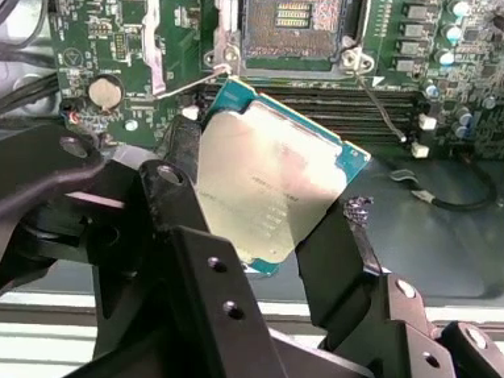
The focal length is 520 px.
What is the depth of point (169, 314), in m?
0.086
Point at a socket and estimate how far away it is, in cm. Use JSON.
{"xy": [292, 9], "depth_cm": 29.5}
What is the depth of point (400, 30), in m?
0.300
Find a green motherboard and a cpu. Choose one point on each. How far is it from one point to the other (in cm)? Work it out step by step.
Green motherboard: at (463, 45), depth ≈ 30.6 cm
Cpu: at (273, 181), depth ≈ 14.2 cm
Gap in the image plane ≈ 15.7 cm
Depth gap = 30.6 - 14.2 = 16.4 cm
Distance = sqrt(gap in the image plane^2 + depth gap^2) = sqrt(15.7^2 + 16.4^2) = 22.7 cm
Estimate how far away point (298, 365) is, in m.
0.083
